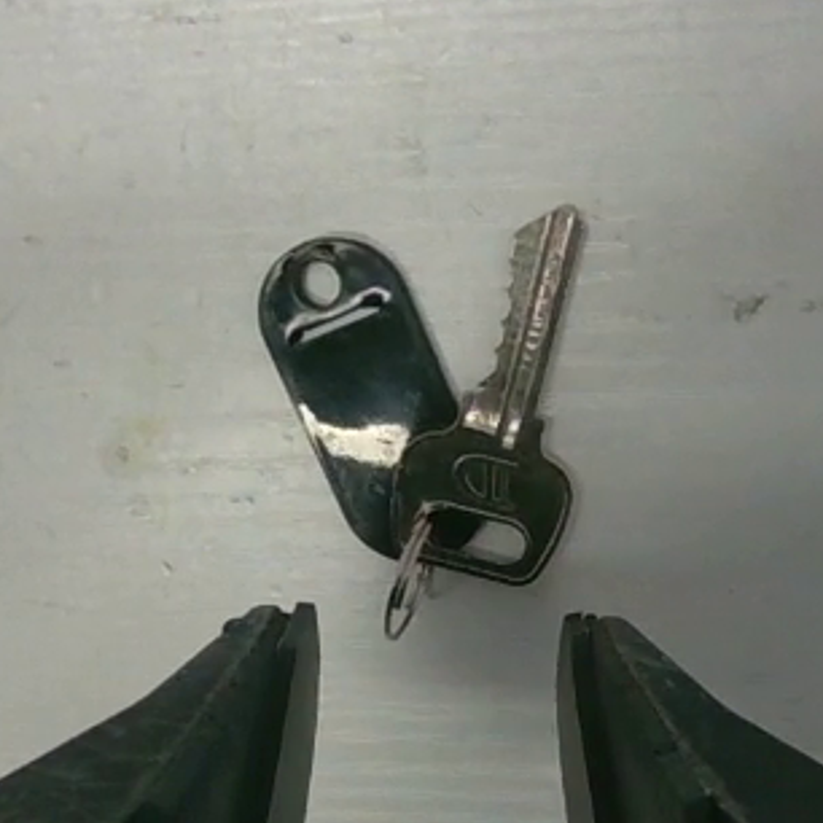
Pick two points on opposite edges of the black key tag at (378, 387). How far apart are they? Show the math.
Actual size ≈ 2.3 cm
Edges: (301, 423), (440, 359)
Size in pixels = sqrt((440 - 301)^2 + (423 - 359)^2) = 153 px
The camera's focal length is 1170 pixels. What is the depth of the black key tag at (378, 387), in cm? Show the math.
Distance from the camera = focal length * actual size / size in pixels = 1170 * 2.3 / 153 = 17.6 cm
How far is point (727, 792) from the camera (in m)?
0.085
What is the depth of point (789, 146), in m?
0.146
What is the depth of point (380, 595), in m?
0.178
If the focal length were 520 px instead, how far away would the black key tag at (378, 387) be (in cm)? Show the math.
Distance from the camera = focal length * actual size / size in pixels = 520 * 2.3 / 153 = 7.8 cm
